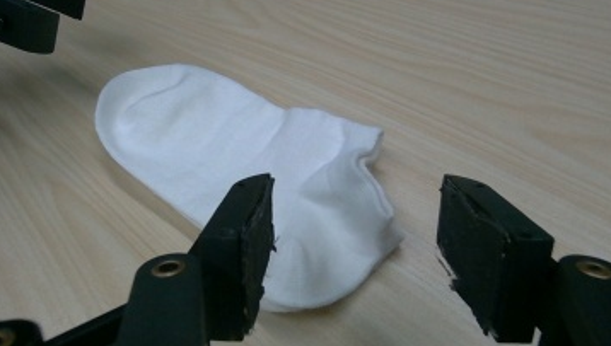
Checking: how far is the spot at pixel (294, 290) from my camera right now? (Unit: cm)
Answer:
Somewhere near 14.1 cm.
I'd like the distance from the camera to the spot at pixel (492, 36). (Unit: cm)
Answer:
Somewhere near 23.9 cm.
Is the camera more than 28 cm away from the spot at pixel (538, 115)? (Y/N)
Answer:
N
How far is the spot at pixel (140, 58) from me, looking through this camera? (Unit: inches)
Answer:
I'd say 10.7 in.
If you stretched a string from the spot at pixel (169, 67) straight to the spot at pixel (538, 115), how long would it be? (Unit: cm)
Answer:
About 21.2 cm, straight-line.
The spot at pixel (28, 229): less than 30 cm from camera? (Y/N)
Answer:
Y
